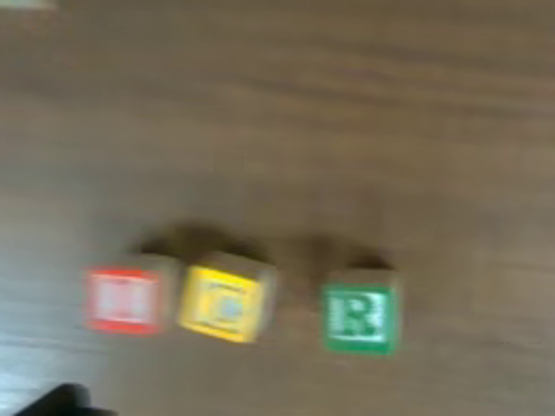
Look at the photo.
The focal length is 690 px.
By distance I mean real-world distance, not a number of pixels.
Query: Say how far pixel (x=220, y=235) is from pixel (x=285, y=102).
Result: The actual distance between pixel (x=220, y=235) and pixel (x=285, y=102) is close to 2.9in.
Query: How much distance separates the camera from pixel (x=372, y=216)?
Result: Along the camera's viewing axis, pixel (x=372, y=216) is 12.7in out.
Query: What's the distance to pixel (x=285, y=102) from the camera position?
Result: From the lens, pixel (x=285, y=102) is about 12.7in away.
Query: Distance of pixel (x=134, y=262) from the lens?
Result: In camera coordinates, pixel (x=134, y=262) has a depth of 13.4in.
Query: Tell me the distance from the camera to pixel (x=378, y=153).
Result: The depth of pixel (x=378, y=153) is 12.5in.
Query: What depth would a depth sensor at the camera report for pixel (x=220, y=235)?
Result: The range from the camera to pixel (x=220, y=235) is 13.4in.
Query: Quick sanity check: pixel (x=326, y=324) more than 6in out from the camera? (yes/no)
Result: yes
